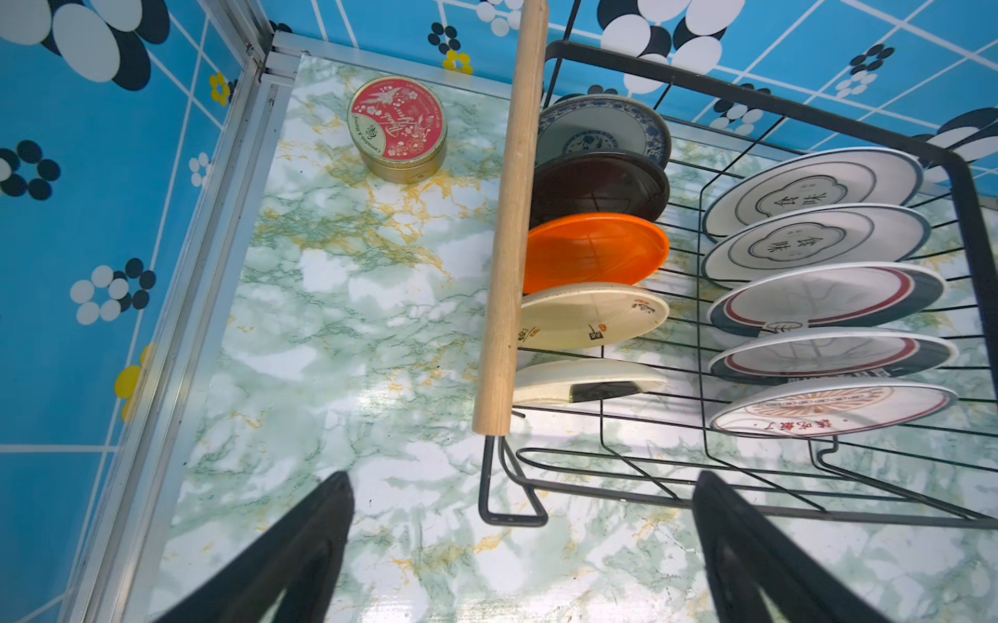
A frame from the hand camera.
Operator: Suppose you trimmed away the right half of the picture. Would most of the foremost plate @ (819, 407) remain? Answer in JSON.
Robot: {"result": "no"}
Operator: Turn this picture through a half turn: is the foremost plate @ (819, 407) then on the right or left of it? Answer in JSON.
Robot: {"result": "left"}
